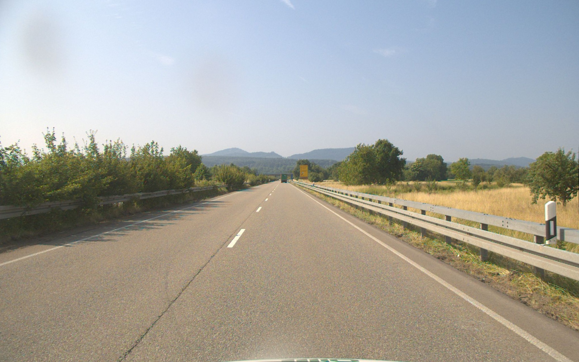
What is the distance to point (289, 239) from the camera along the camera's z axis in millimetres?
12348

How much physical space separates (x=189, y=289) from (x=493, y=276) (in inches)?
214

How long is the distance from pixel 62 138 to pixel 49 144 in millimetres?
601

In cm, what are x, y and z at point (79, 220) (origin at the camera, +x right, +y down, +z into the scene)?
(-697, 130, 1580)

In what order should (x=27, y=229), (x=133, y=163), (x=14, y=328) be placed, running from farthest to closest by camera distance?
1. (x=133, y=163)
2. (x=27, y=229)
3. (x=14, y=328)

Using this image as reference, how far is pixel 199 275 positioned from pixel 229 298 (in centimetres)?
149

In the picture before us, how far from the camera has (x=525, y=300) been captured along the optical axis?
21.9ft

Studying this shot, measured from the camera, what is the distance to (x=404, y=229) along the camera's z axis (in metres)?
15.1

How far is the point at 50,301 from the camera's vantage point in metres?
6.01

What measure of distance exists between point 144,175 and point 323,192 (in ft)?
76.6

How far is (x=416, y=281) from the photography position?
7.52 meters

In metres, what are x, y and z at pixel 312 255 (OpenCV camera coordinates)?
(0.37, 1.50, 9.85)

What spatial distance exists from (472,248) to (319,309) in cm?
558

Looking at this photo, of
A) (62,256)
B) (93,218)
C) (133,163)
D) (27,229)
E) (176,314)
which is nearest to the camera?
(176,314)

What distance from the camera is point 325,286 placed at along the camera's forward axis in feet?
23.3

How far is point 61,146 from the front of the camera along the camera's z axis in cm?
1473

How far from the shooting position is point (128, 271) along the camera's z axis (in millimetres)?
7959

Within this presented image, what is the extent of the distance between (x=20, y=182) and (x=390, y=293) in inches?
381

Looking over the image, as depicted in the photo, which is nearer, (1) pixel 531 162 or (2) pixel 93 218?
(2) pixel 93 218

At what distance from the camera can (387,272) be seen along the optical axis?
823 centimetres

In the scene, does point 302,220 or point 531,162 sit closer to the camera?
point 302,220

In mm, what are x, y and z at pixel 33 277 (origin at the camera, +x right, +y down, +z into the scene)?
(-3969, 1440, 7402)

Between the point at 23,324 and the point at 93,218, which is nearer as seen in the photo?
the point at 23,324
